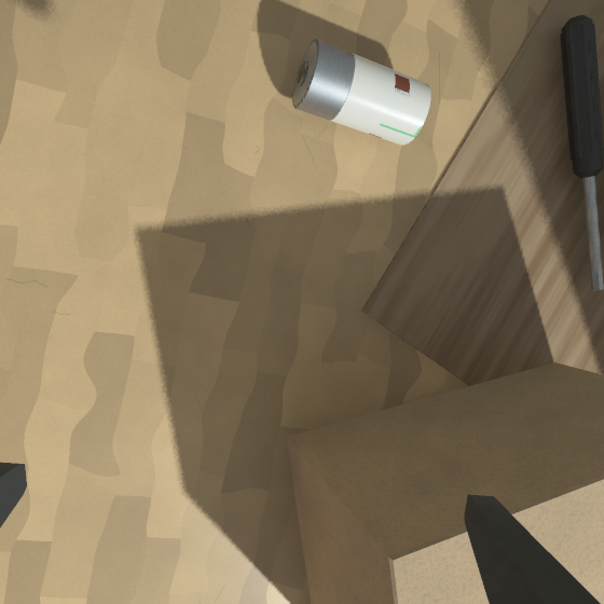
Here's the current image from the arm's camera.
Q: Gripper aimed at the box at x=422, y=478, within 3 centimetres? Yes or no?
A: no
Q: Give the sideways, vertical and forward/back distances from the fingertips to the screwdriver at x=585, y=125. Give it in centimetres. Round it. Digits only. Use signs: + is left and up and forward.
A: [-14, 8, 18]
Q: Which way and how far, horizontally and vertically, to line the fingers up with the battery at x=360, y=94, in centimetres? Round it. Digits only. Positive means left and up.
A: [-3, 9]
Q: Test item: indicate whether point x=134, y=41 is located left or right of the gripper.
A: left
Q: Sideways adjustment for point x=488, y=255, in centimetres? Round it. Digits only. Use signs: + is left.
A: -10
